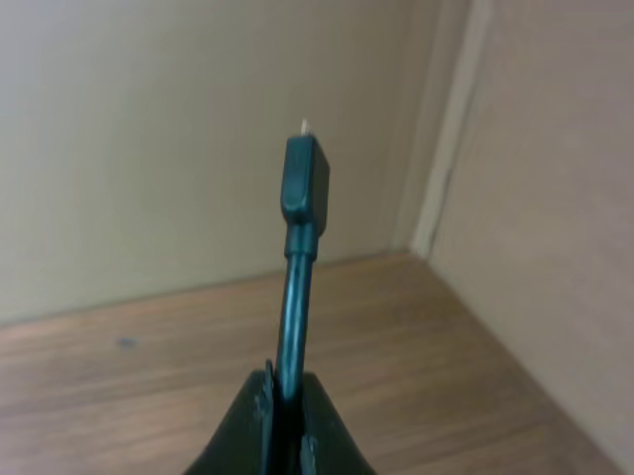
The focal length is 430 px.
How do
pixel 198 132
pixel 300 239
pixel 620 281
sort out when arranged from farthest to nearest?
pixel 198 132
pixel 620 281
pixel 300 239

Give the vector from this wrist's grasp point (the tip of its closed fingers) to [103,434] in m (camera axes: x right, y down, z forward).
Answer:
(-0.172, 0.131, 0.251)

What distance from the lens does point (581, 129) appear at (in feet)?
1.140

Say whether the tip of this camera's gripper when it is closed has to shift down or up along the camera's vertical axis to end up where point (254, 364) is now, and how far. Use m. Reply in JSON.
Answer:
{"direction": "down", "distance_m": 0.090}

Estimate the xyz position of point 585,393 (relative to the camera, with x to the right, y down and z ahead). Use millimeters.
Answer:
(230, 135, 383)

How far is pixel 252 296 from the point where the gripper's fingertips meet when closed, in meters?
0.408

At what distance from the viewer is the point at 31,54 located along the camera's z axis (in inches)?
12.44

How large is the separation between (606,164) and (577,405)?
212mm

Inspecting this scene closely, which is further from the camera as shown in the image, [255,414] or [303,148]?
[303,148]

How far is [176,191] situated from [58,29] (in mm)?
170

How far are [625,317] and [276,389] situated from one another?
0.352 m

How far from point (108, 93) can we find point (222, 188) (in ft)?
0.459

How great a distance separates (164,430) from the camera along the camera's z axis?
0.354 m

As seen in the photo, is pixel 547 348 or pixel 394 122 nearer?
pixel 547 348

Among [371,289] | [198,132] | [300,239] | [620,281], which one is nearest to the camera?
[300,239]

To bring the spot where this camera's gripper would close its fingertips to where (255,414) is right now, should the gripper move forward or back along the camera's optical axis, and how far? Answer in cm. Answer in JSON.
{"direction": "back", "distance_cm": 2.4}

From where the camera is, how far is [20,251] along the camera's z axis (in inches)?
15.72

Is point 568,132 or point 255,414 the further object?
point 568,132

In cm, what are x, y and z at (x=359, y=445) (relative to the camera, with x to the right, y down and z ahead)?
(3.5, 17.3, 35.8)

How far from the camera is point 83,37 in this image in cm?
32.3

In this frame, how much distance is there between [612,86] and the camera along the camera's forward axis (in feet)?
1.051

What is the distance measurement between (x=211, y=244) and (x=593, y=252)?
36.0cm

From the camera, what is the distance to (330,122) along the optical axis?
44.5 centimetres

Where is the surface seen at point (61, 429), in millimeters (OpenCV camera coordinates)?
(-217, 163, 346)

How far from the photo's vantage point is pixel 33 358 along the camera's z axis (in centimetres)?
40.0

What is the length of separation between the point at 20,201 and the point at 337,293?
13.39 inches

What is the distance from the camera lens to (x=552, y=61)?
0.360m
